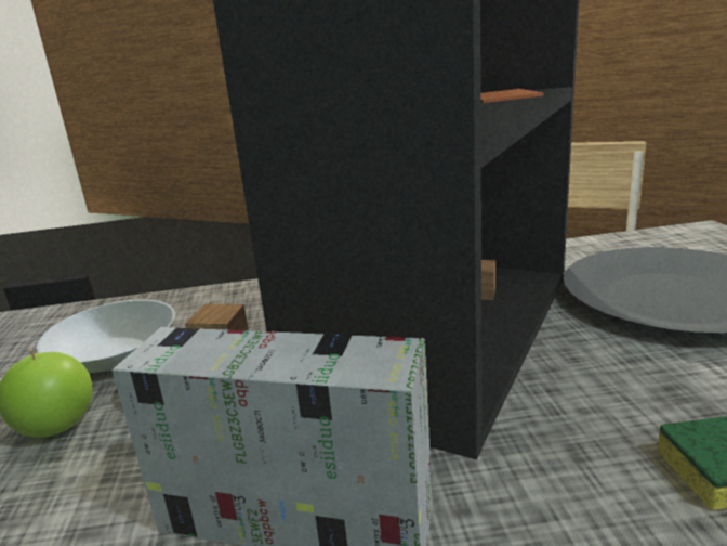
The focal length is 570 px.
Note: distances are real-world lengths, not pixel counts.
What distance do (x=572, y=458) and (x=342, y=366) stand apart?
23.2 centimetres

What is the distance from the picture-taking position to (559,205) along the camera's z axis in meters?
0.730

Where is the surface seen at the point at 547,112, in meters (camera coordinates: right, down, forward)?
(0.180, -0.158, 0.568)

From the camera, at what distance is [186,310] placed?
78.4 cm

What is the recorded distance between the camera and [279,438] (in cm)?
35.2

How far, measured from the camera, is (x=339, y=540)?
0.374m

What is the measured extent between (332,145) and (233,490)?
0.253 metres

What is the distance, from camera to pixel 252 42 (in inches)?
16.45

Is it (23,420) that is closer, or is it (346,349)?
(346,349)

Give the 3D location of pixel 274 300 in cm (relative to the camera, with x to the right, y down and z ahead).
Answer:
(-8.1, 2.5, 50.6)

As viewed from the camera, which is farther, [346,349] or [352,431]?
[346,349]

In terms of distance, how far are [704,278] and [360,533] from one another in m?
0.591

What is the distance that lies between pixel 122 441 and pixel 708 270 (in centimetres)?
72.1

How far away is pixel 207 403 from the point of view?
1.162 ft

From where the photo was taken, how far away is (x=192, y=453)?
375mm

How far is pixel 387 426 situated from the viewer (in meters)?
0.329

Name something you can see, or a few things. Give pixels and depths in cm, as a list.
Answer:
- box [281,437]: 35.1 cm
- bowl [107,332]: 71.7 cm
- tile [509,95]: 62.4 cm

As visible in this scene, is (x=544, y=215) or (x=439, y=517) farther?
(x=544, y=215)
